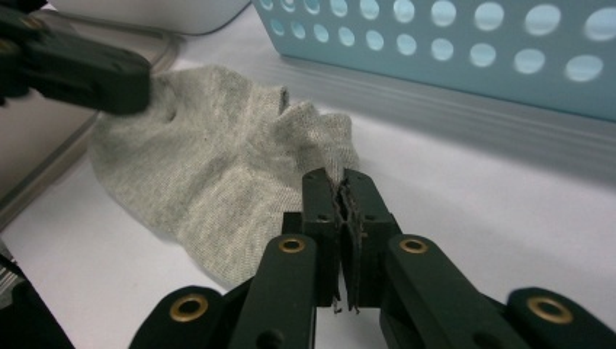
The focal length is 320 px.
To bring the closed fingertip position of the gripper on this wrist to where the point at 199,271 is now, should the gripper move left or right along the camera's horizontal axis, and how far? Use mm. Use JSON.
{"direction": "left", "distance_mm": 47}

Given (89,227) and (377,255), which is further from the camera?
(89,227)

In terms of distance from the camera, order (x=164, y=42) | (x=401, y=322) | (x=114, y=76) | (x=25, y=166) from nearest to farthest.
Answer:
(x=401, y=322), (x=114, y=76), (x=25, y=166), (x=164, y=42)

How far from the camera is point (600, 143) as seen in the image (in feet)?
0.352

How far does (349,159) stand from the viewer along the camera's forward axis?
0.114 metres

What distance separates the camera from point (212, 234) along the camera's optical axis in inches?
4.50

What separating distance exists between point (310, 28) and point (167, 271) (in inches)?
5.13

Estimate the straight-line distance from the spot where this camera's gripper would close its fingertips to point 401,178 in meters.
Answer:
0.030

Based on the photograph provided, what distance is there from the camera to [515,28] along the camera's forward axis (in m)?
0.101

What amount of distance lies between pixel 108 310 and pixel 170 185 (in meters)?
0.057

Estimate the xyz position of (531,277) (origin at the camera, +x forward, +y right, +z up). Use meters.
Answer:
(0.092, 0.066, -0.030)

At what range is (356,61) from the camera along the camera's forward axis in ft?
0.519

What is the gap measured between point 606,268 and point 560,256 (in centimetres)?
1.0

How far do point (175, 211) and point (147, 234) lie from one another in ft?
0.092

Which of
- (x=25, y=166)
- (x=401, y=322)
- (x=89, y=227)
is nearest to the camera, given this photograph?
(x=401, y=322)

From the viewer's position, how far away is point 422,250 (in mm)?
63

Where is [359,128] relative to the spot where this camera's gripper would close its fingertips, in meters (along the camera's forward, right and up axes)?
(0.031, 0.015, 0.027)

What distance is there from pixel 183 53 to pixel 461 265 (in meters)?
0.230

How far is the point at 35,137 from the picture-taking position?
8.85 inches

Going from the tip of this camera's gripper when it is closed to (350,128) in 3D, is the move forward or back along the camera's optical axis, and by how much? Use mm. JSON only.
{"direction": "forward", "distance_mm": 19}

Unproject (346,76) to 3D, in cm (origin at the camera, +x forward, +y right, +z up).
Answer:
(16.5, 2.1, 5.1)

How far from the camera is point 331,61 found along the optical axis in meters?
0.170

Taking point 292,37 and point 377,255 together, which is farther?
point 292,37

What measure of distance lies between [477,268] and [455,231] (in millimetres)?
13

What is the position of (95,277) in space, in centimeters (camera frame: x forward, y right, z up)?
(14.1, -9.6, -4.6)

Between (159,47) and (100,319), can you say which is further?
(159,47)

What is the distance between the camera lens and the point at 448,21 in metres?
0.112
